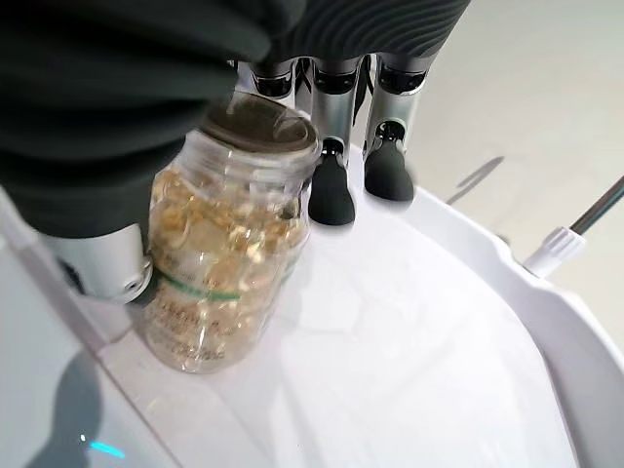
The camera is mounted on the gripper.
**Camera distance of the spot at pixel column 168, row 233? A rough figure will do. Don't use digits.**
ninety-seven millimetres

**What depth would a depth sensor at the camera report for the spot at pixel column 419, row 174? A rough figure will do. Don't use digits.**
five hundred eighty-two millimetres

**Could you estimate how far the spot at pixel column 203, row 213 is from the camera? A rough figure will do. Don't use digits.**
ninety-seven millimetres

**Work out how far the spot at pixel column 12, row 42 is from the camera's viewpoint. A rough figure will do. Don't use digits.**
thirty-four millimetres

